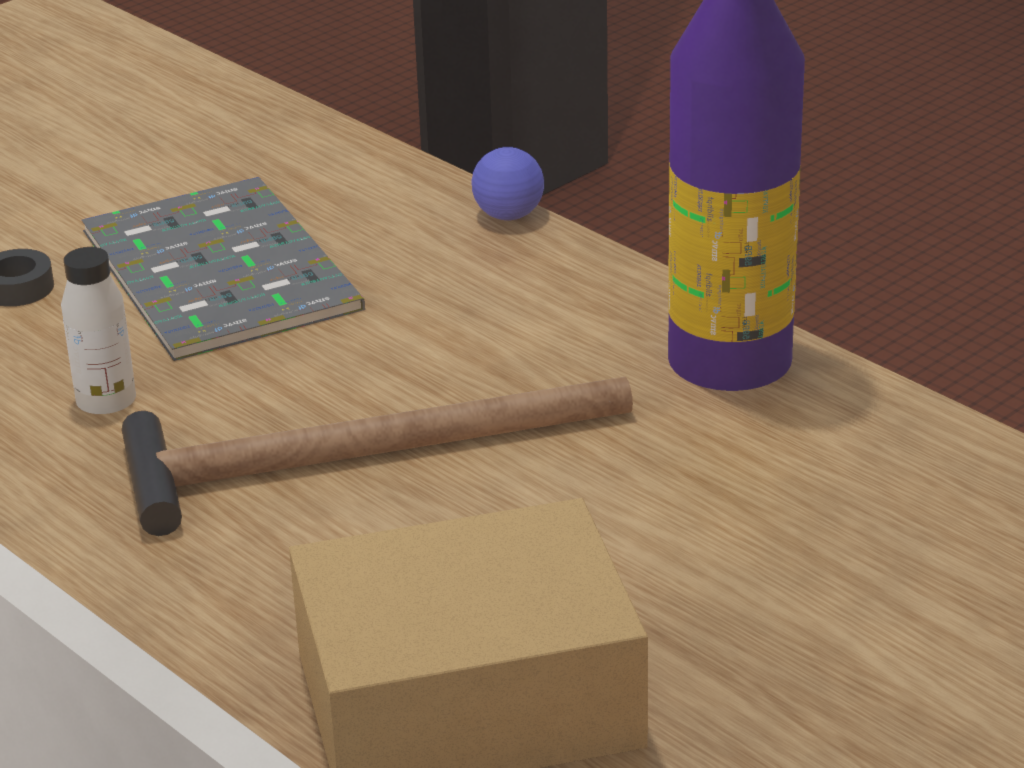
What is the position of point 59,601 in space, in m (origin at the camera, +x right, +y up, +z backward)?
(-0.187, -0.090, -0.982)

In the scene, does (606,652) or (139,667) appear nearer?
(139,667)

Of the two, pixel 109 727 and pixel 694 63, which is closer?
pixel 109 727

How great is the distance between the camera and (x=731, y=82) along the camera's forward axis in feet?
5.00

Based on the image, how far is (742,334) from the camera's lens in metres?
1.62

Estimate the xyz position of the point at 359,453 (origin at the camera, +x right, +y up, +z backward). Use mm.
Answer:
(-102, -46, -1582)

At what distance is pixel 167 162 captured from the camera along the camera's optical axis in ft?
6.45

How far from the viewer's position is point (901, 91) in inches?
149.04

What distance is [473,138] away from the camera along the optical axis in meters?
3.16

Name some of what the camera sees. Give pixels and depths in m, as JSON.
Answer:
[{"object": "ball", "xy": [507, 183], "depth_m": 1.827}, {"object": "book", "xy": [221, 267], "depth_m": 1.793}]

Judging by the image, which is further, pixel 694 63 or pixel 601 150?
pixel 601 150

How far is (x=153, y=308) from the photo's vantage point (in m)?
1.75

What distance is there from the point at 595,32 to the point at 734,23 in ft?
6.45

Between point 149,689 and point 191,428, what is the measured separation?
27.79 inches

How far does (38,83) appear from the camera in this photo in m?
2.10

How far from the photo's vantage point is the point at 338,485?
156.6 centimetres

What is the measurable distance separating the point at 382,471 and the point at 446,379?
0.12 meters

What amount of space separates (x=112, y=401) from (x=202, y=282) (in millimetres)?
165
